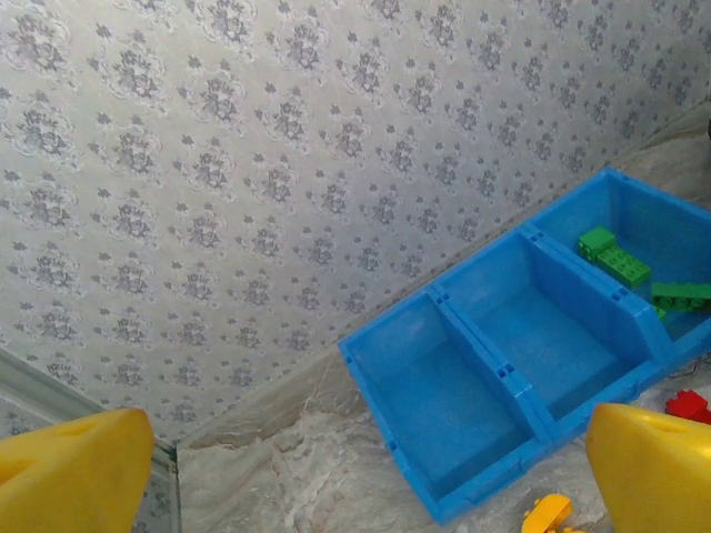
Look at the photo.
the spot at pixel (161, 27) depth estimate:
44.8 centimeters
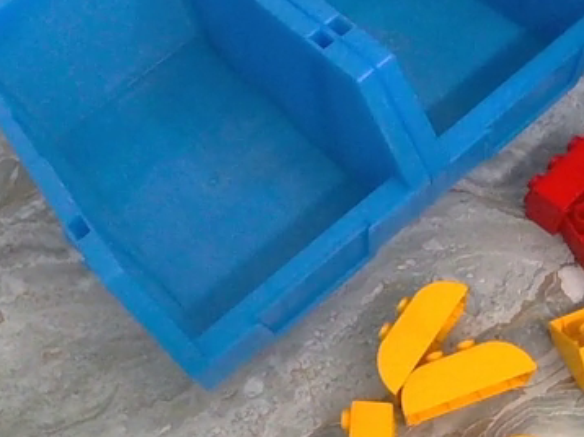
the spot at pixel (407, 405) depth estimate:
30.1 centimeters
